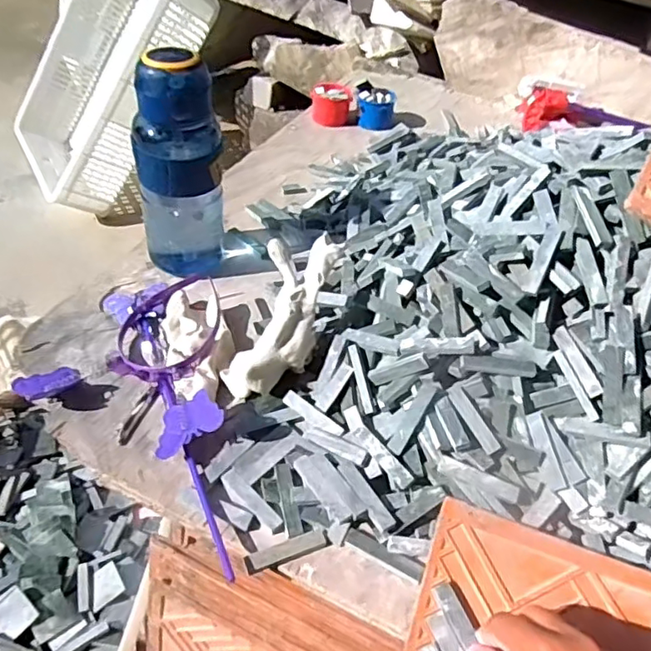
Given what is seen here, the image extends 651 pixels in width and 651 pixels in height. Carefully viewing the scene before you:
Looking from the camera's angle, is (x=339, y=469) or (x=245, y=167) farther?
(x=245, y=167)

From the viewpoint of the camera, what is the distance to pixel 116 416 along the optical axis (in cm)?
50.7

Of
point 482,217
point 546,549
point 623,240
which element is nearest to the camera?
point 546,549

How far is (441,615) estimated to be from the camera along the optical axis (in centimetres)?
40.1

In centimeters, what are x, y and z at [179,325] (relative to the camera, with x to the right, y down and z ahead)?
(-13.9, 0.0, 55.9)

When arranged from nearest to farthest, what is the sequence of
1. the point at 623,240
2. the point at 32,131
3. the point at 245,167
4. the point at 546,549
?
1. the point at 546,549
2. the point at 623,240
3. the point at 245,167
4. the point at 32,131

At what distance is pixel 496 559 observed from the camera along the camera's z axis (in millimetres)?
425

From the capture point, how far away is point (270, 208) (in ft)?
2.372

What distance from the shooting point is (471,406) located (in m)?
0.485

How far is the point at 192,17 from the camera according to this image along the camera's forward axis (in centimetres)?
117.1

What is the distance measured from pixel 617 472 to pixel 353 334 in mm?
242

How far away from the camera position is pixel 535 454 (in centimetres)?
46.8

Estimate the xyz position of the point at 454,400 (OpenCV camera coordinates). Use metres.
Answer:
(0.107, 0.063, 0.490)

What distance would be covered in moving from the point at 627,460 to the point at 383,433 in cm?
18.8

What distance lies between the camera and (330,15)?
3.980ft

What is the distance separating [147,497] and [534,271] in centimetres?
36.4

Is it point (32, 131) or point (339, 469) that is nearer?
point (339, 469)

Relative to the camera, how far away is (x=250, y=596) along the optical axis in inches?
23.13

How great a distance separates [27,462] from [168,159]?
0.578 meters

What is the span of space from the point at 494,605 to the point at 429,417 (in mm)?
144

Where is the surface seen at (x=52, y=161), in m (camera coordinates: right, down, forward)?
(-0.634, -0.382, 1.365)

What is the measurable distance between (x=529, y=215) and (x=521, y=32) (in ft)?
1.966

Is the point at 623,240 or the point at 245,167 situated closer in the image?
the point at 623,240
